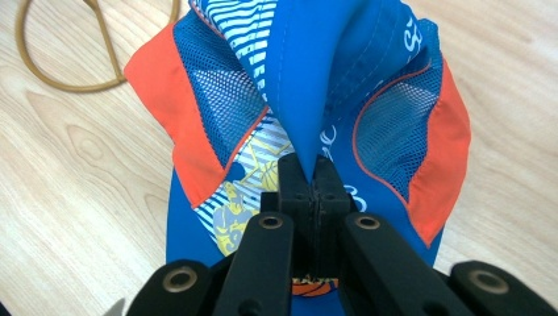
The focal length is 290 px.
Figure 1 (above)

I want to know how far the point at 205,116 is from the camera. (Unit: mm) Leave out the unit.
138
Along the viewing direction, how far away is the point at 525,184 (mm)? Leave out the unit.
196
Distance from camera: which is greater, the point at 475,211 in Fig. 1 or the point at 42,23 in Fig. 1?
point at 42,23 in Fig. 1
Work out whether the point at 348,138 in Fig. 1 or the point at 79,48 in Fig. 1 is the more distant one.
point at 79,48 in Fig. 1
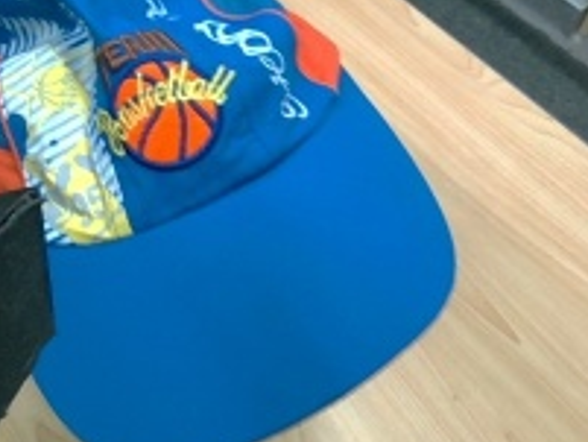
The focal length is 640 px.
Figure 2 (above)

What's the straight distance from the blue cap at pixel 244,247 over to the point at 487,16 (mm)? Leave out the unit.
1543
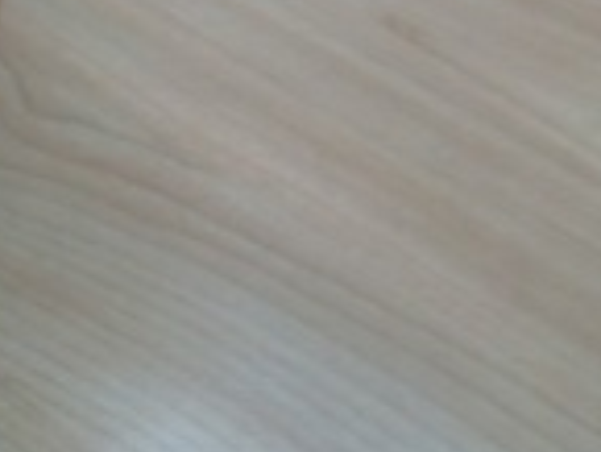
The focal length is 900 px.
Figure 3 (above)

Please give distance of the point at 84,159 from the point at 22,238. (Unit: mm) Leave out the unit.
33
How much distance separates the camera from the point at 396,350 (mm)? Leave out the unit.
253
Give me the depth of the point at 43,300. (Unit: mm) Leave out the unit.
252
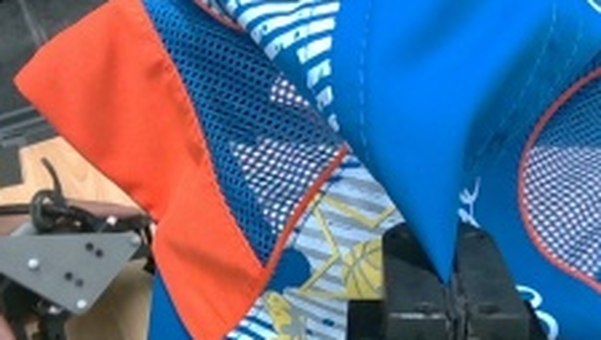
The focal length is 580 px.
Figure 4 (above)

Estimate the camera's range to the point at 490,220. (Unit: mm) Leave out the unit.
122
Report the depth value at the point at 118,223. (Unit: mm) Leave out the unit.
436
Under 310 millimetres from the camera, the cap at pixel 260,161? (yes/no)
Yes
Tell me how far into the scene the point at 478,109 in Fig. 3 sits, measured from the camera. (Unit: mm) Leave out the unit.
302
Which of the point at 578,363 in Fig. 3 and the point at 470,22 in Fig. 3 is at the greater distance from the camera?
point at 470,22 in Fig. 3
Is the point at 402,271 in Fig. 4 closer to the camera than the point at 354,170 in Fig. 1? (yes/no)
Yes
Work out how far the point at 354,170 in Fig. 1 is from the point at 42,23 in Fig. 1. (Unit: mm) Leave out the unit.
322
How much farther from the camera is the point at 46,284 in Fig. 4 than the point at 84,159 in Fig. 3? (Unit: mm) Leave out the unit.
68
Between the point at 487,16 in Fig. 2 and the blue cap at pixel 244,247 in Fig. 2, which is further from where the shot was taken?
point at 487,16 in Fig. 2
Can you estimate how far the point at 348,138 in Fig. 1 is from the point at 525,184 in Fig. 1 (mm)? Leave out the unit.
153
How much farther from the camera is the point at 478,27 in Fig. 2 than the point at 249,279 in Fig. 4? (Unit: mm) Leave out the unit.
1400
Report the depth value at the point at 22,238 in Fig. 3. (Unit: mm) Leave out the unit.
263
